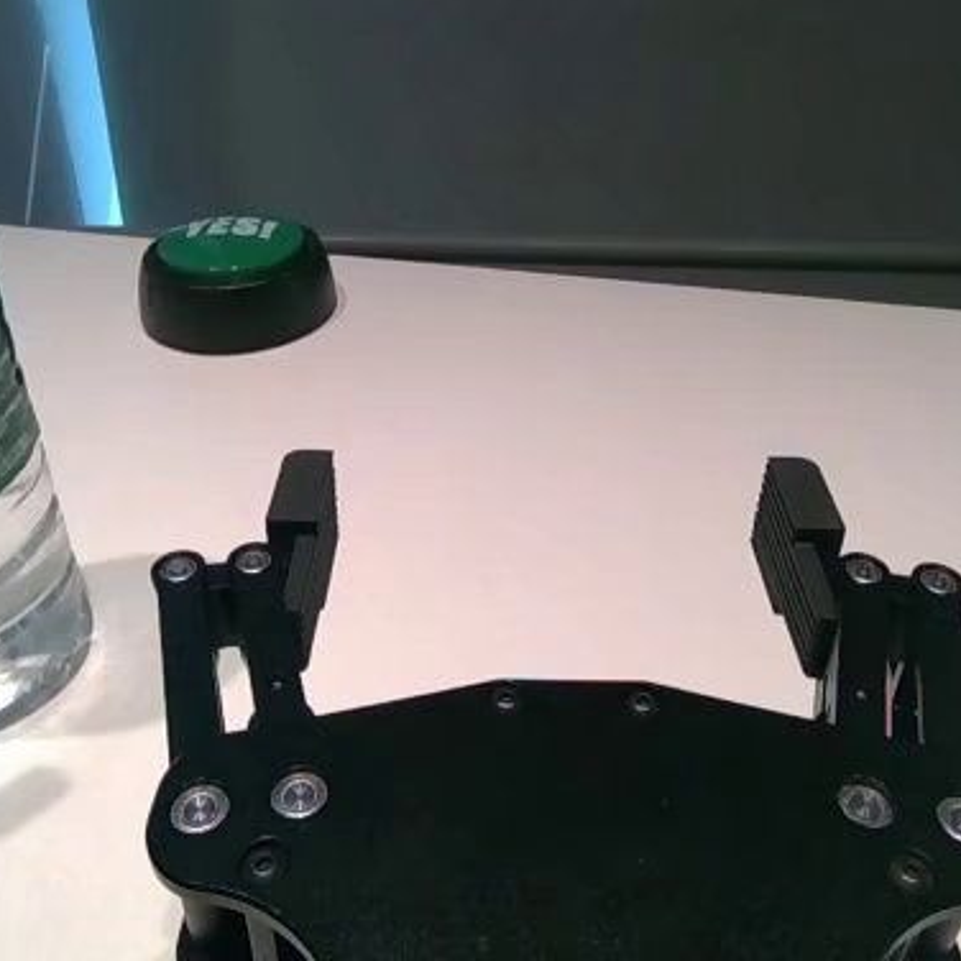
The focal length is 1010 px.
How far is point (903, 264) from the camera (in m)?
0.802
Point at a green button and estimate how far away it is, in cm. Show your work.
Pixel: (223, 246)
Opposite edges: (157, 249), (297, 249)
Apparent size = 297 - 157 = 140 px
Actual size: about 6.1 cm
Depth = focal length * actual size / apparent size = 1010 * 6.1 / 140 = 44.0 cm
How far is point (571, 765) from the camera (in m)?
0.105
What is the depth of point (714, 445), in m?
0.368
